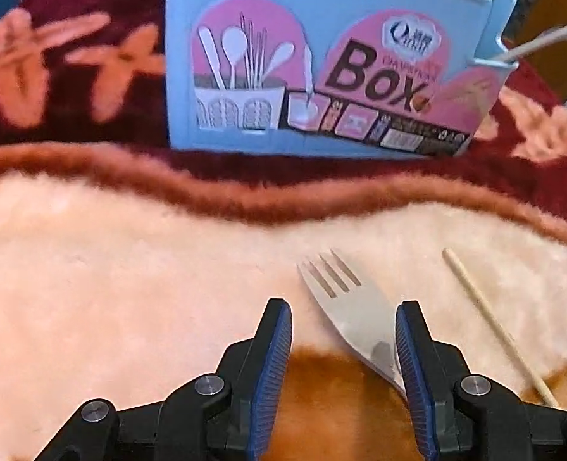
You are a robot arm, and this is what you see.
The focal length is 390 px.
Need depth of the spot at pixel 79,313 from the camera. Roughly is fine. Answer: About 0.14 meters
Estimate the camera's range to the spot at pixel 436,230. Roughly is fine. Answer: About 0.19 meters
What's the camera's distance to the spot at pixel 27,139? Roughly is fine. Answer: About 0.19 meters
